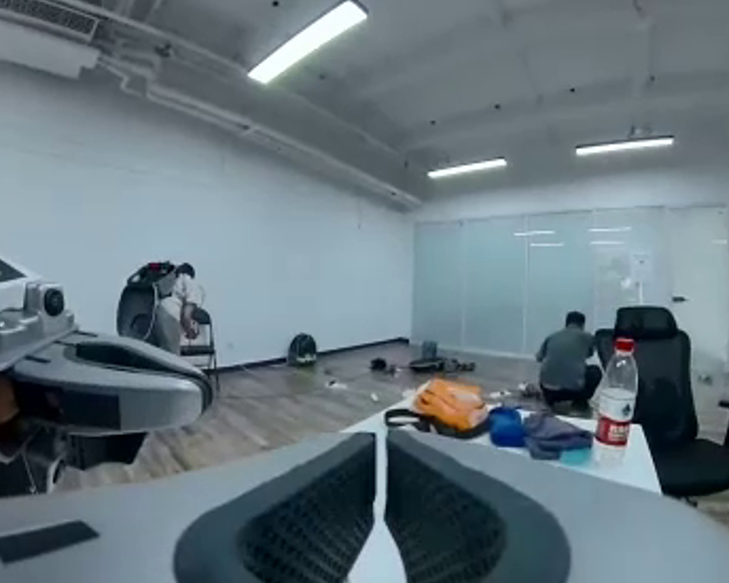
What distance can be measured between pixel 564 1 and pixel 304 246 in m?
4.364

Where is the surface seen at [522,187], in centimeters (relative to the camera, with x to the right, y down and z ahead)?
(273.2, -179.4, 500.4)

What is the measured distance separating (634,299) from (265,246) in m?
5.364

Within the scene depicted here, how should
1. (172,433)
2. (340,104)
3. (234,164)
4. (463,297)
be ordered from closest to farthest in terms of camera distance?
(172,433) → (234,164) → (340,104) → (463,297)

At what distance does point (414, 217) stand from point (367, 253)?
1536 millimetres

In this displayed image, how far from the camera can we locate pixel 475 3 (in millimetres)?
2372

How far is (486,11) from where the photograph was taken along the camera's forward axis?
97.06 inches

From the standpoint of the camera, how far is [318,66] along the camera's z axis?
11.628ft

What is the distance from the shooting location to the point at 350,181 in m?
5.240

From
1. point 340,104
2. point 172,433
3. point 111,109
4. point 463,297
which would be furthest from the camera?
point 463,297

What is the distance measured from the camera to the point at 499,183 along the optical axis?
5.279 meters

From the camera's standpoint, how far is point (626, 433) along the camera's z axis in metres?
0.447

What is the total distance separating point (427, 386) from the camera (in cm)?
73.4

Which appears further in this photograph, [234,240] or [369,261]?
[369,261]

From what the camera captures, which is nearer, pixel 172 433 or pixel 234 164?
pixel 172 433

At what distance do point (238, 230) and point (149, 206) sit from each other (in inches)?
43.32

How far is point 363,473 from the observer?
0.097m

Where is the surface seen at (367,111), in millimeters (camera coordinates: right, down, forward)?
(29, -2843, 4619)

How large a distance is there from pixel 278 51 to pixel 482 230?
4.417 m

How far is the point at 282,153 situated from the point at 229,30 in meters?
1.721

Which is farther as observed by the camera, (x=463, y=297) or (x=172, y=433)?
(x=463, y=297)

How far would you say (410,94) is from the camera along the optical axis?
13.430ft

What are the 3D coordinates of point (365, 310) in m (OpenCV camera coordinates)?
(0.015, 0.338, 5.618)
